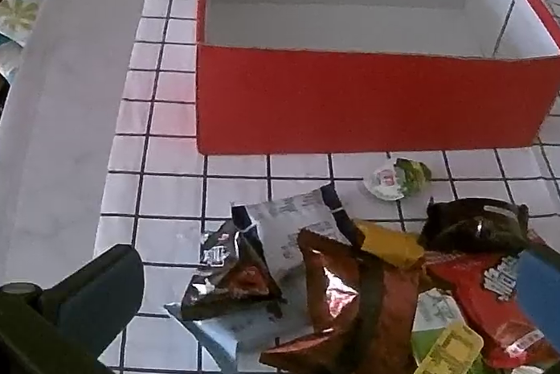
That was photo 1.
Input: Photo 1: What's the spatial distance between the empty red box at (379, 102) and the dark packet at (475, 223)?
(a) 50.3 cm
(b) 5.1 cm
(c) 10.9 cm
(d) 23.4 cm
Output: c
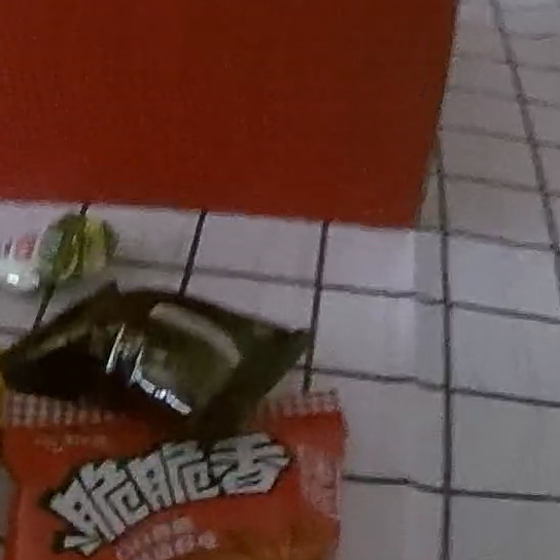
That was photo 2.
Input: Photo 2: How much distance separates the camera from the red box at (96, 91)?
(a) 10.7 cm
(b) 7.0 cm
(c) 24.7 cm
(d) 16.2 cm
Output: c
